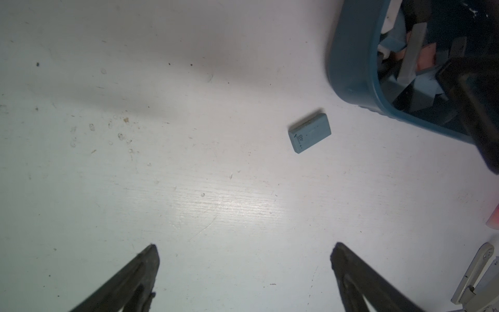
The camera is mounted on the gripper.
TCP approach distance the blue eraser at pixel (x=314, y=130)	11.9cm
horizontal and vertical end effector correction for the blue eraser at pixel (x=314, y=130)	right by 7.4cm, up by 2.3cm
